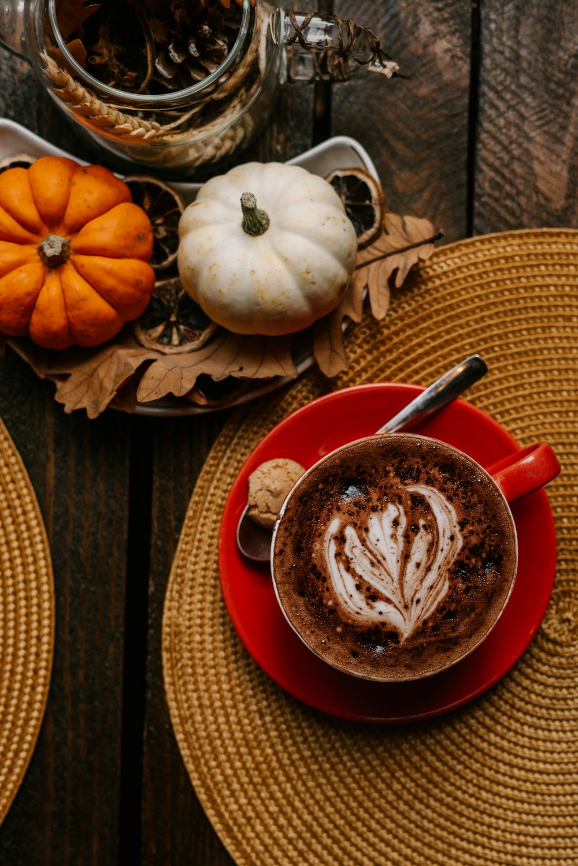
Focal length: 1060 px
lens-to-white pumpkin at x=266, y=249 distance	0.487 metres
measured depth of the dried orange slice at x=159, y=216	0.522 metres
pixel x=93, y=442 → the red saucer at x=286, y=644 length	0.139 metres
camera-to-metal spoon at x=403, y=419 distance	0.495 metres
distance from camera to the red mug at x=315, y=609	0.457 metres
